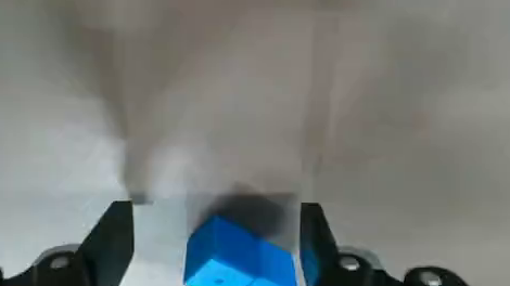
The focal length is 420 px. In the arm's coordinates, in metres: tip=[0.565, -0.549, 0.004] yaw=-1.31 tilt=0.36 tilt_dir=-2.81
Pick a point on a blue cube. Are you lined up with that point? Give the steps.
Blue cube: pixel (241, 271)
Going straight down, the gripper lands at: (218, 219)
Gap right in the picture ~ 0.008 m
Gap up in the picture ~ -0.009 m
Picture right, in the arm's axes = (cos(yaw), sin(yaw)) = (cos(-1.31), sin(-1.31)) = (0.258, -0.966)
Picture up, in the arm's axes = (-sin(yaw), cos(yaw)) = (0.966, 0.258)
Move = gap right * picture right + gap up * picture up = 0.008 * (0.258, -0.966) + (-0.009) * (0.966, 0.258) = (-0.007, -0.010) m
Goal = tip + move = (0.565, -0.549) + (-0.007, -0.010) = (0.558, -0.559) m
Length of the move = sqrt((-0.007)**2 + (-0.010)**2) = 0.012 m
Lined up (within 0.02 m)? 0.012 < 0.02, so yes
